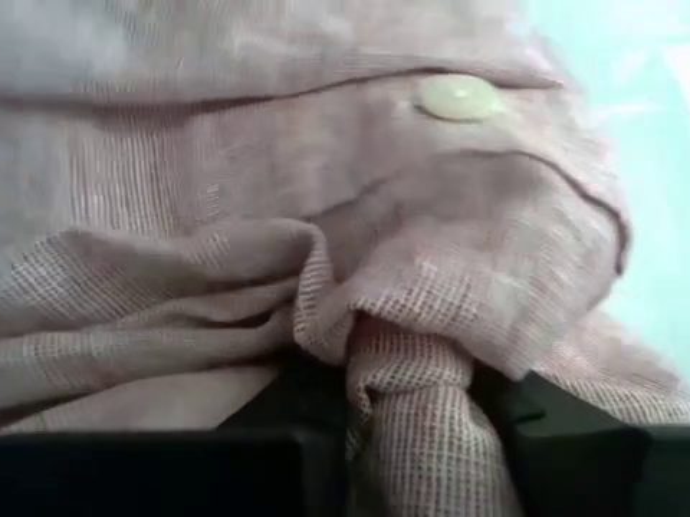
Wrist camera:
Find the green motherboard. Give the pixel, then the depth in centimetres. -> I can't spot any green motherboard.
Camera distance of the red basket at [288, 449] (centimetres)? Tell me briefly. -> I can't spot any red basket.
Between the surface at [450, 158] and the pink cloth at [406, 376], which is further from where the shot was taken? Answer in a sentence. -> Given the pink cloth at [406, 376] and the surface at [450, 158], the farther one from the lens is the surface at [450, 158].
